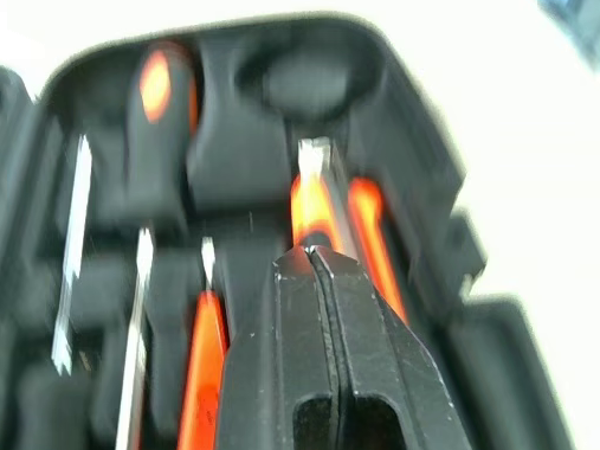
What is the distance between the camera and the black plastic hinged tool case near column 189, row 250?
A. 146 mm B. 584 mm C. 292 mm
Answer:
A
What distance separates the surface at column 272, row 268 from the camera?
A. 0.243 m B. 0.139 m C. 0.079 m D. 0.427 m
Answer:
C
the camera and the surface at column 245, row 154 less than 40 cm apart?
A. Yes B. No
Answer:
A
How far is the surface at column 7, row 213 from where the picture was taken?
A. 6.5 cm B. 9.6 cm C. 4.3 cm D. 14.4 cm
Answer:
D
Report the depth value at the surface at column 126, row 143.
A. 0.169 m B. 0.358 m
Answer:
A
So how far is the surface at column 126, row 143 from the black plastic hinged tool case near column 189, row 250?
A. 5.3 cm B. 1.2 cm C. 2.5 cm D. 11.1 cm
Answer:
A
